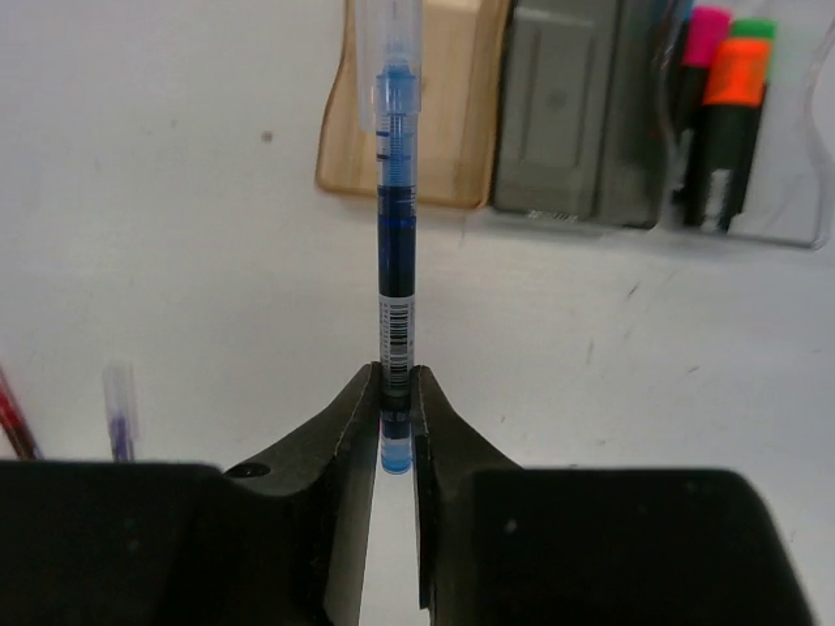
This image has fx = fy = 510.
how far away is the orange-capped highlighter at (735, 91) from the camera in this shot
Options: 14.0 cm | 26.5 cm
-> 26.5 cm
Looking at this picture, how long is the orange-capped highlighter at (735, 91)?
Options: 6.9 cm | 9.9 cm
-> 9.9 cm
